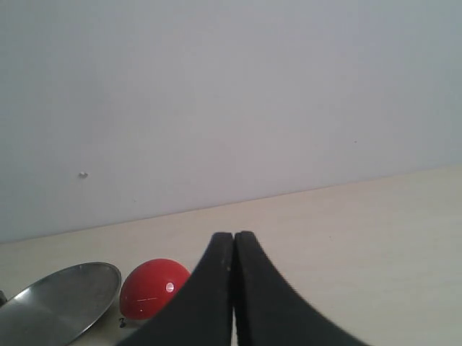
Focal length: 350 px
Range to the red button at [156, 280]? 16.3 inches
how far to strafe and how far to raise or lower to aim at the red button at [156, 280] left by 3.3 inches; down by 8.0 inches
